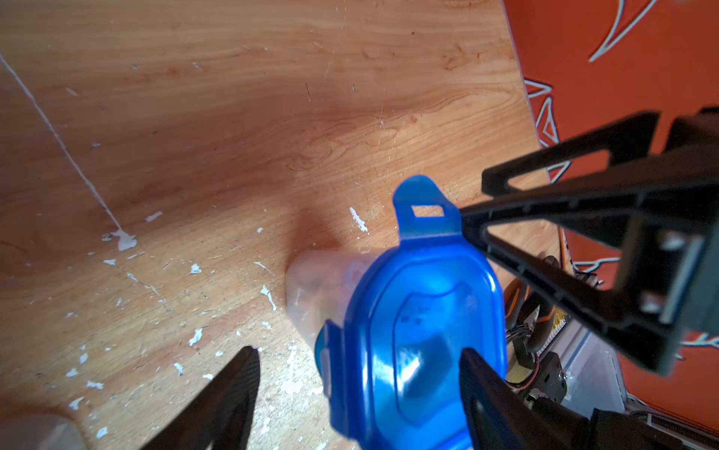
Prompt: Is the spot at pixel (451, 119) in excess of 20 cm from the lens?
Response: Yes.

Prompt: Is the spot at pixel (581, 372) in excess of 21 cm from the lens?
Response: Yes.

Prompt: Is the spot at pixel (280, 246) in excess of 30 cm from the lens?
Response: No.

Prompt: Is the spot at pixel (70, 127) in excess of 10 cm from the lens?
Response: Yes.

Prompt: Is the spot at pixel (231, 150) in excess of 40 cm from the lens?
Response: No.

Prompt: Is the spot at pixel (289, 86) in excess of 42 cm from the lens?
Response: No.

